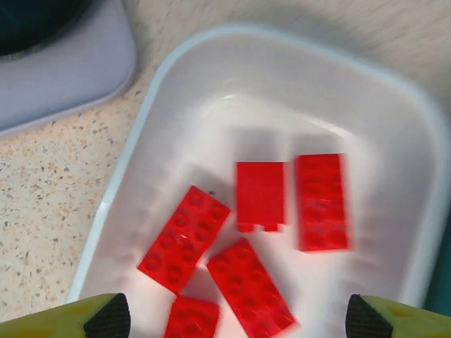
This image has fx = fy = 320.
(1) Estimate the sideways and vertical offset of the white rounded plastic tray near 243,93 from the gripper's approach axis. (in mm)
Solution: right by 3, up by 36
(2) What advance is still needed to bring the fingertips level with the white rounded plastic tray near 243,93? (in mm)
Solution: 158
